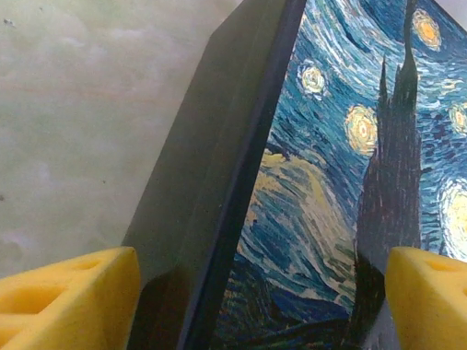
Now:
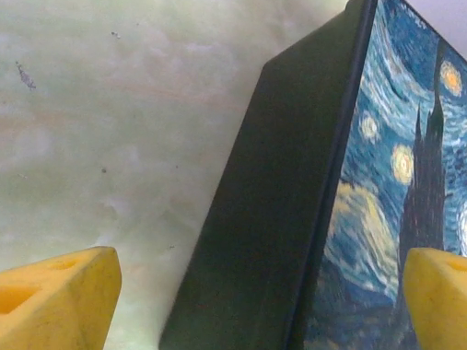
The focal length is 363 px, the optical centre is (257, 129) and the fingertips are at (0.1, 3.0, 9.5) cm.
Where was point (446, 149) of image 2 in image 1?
[421, 113]
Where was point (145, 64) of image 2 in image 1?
[54, 57]
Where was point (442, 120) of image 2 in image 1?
[416, 77]
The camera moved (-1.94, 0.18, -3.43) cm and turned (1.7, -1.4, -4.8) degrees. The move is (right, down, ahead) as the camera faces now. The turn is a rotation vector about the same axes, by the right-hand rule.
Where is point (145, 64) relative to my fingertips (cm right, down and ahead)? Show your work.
In image 1: (54, 57)
Lens distortion: small
Without the rotation = (54, 57) rotated by (-1.7, 1.4, 4.8) degrees = (73, 53)
Parallax in x = 73 - 145 = -72 px
Pixels from centre = 73 - 257 = -184 px
Depth = (focal length * move right - pixels from centre * move ahead) / parallax = (363 * (-1.94) - (-184) * (-3.43)) / (-72) = (-704.22 - 631.12) / (-72) = -1335.34 / (-72) = 18.5 cm
Right of the camera = (x - centre x) * depth / focal length = (145 - 257) * 18.5 / 363 = -5.7 cm
Down from the camera = (y - centre y) * depth / focal length = (64 - 129) * 18.5 / 363 = -3.3 cm
From the fingertips = (right, down, depth) - fingertips = (-5.7, -3.3, 18.5) - (0.1, 3.0, 9.5) = (-5.8, -6.3, 9.0) cm
Would the fingertips close on that exact spot? no
